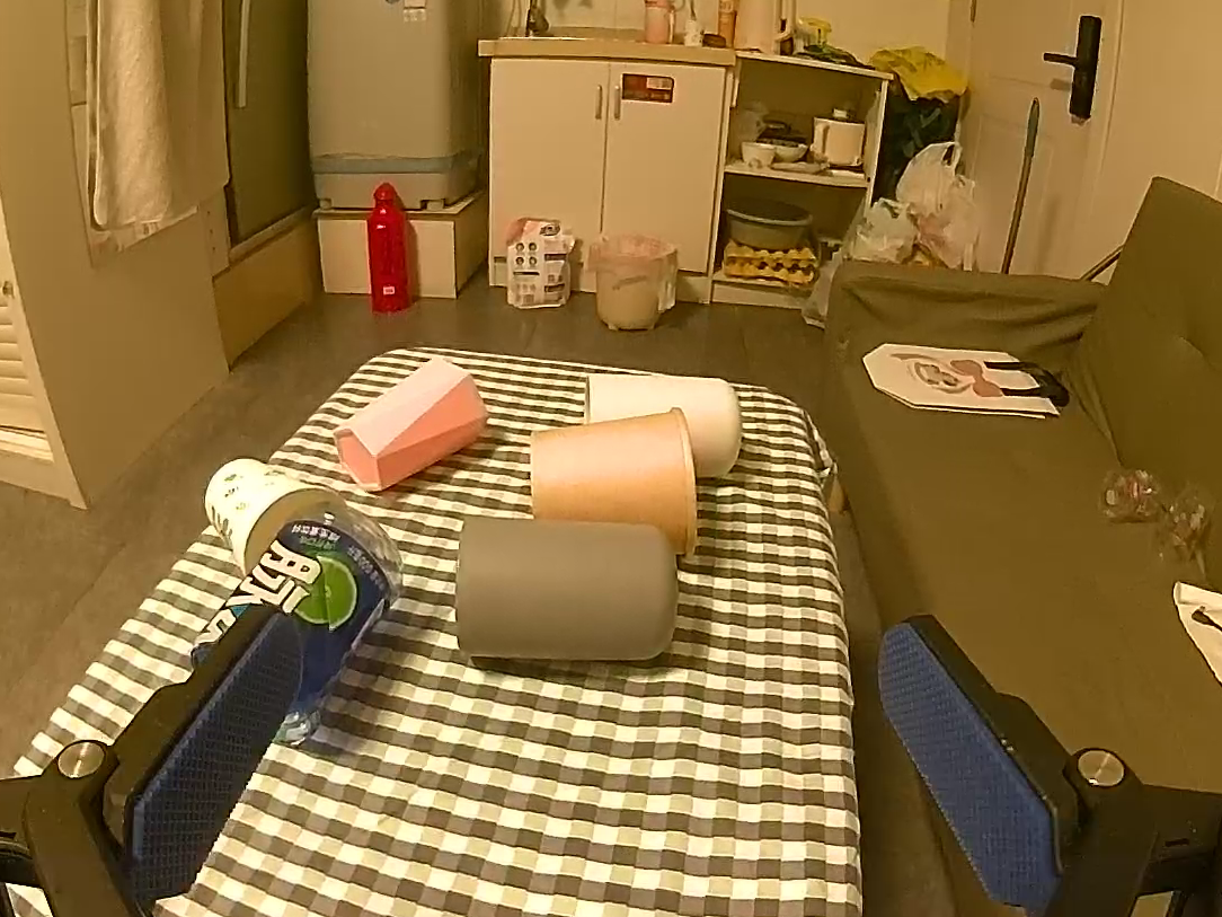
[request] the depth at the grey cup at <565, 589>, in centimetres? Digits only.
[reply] 30.9
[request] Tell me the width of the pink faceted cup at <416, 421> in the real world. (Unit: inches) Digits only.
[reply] 2.3
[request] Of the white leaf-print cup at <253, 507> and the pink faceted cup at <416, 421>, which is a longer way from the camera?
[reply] pink faceted cup
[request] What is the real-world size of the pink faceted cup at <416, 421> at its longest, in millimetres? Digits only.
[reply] 106
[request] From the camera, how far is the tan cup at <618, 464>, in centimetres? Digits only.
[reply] 37.5
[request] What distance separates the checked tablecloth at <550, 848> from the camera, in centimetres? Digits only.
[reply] 24.7
